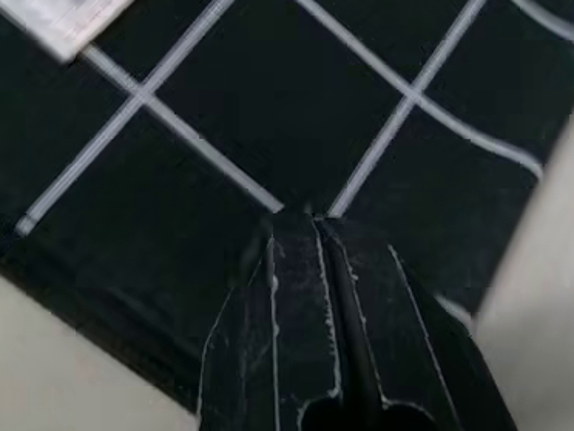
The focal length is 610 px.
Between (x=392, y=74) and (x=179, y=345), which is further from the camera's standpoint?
(x=392, y=74)

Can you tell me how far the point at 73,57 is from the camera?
0.103 meters

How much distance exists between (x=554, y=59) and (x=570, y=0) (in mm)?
25

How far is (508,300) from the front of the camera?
0.122m

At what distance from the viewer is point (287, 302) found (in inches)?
2.69

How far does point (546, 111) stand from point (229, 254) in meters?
0.080

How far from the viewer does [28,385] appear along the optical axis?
103 millimetres

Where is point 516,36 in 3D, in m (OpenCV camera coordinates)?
(0.053, -0.041, 0.139)

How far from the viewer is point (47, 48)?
0.102 m

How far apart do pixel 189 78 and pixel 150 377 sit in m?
0.052

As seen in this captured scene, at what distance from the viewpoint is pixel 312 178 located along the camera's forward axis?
11.1 centimetres

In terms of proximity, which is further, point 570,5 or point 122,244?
point 570,5

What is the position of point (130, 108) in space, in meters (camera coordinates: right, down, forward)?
(-0.027, -0.018, 0.104)

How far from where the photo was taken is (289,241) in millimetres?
79

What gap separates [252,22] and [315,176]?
3.3 cm

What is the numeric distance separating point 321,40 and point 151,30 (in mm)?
34

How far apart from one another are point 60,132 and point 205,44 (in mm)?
31

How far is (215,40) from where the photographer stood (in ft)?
0.369

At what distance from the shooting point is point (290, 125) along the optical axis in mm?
112

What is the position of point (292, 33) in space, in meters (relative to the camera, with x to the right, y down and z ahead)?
(0.001, -0.036, 0.118)
